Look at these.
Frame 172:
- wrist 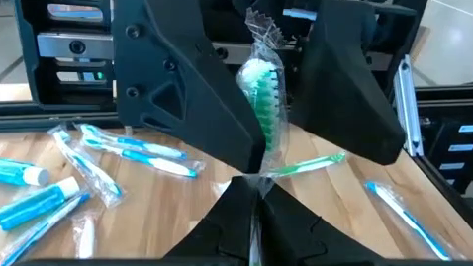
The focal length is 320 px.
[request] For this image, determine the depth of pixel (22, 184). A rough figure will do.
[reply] 0.40 m
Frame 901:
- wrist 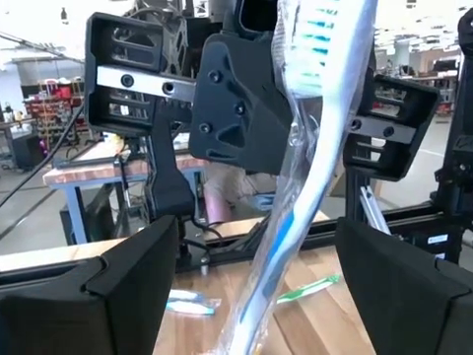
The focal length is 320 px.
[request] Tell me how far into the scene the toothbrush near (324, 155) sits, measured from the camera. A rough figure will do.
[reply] 0.09 m
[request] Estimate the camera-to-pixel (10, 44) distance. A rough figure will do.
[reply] 4.30 m
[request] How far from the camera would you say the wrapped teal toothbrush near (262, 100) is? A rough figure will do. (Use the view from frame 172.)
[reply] 0.10 m
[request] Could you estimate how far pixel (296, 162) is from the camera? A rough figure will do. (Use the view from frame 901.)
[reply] 0.10 m
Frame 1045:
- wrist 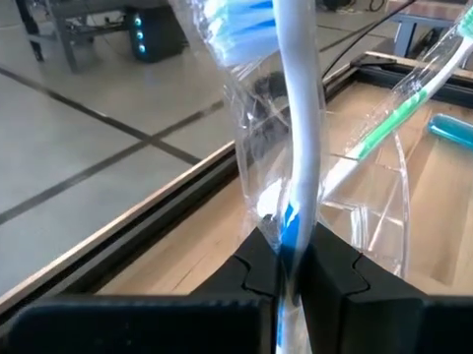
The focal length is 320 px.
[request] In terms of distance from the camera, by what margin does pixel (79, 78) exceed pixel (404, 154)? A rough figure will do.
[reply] 2.34 m
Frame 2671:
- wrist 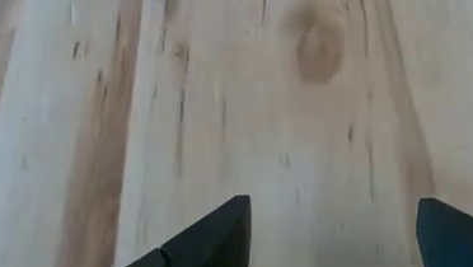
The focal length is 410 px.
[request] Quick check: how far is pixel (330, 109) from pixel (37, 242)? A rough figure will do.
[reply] 0.10 m
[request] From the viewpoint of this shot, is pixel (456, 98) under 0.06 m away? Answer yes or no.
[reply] no
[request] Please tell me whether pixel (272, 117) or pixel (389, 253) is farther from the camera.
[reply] pixel (272, 117)
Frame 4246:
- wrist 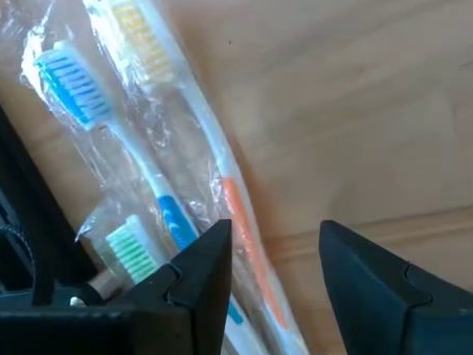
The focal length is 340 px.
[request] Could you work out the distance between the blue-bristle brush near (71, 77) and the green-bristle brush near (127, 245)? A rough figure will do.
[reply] 0.07 m
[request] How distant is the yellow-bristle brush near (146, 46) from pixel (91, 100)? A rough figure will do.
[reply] 0.03 m
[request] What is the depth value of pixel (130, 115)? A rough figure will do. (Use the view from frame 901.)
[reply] 0.17 m
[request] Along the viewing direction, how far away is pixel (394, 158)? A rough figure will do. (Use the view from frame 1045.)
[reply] 0.31 m
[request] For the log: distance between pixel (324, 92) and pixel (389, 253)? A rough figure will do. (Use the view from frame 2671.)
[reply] 0.06 m
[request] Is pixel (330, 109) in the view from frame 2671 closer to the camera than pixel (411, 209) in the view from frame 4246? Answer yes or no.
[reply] no
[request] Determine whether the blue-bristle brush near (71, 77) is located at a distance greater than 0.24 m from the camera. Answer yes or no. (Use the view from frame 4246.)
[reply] no
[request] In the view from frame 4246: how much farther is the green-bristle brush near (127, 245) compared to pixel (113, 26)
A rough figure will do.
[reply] 0.03 m
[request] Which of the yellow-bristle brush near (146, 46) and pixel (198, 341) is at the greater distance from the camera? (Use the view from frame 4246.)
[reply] the yellow-bristle brush near (146, 46)
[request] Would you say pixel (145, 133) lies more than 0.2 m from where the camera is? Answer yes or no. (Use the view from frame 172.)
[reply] yes
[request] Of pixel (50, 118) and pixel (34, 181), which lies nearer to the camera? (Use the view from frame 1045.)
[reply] pixel (34, 181)
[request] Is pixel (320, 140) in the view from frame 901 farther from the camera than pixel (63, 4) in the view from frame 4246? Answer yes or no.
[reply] no
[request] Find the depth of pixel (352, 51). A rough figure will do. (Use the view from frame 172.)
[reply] 0.13 m
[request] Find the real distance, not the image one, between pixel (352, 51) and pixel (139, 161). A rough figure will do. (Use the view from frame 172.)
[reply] 0.38 m
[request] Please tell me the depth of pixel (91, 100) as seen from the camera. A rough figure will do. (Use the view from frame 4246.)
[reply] 0.12 m
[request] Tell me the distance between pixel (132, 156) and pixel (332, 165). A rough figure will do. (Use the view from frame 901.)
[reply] 1.55 m
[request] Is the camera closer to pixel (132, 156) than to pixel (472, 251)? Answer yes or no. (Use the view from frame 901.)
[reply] yes
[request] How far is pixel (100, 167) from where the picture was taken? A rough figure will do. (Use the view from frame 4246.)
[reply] 0.14 m
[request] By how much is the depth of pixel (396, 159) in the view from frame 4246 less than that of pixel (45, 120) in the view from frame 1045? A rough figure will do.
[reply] 2.03 m
